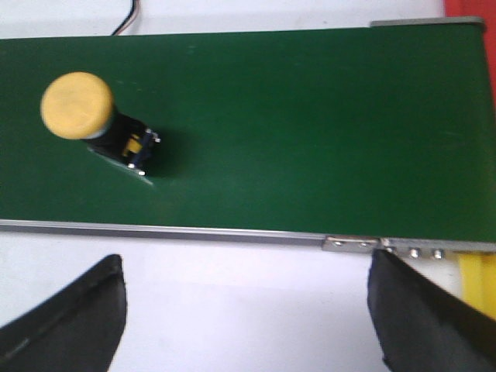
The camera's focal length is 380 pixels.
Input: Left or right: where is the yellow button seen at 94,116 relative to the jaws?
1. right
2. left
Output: 2
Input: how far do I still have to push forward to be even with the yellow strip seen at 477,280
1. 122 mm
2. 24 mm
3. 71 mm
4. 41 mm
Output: 1
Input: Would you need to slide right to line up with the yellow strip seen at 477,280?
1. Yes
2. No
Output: 1
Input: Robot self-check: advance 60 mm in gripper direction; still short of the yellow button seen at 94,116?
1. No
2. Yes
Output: 2
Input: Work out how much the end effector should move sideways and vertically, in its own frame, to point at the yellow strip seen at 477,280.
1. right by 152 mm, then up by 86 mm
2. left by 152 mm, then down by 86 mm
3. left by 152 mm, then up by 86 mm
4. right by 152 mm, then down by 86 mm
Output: 4
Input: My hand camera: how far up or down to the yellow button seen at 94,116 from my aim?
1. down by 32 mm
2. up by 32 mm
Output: 2
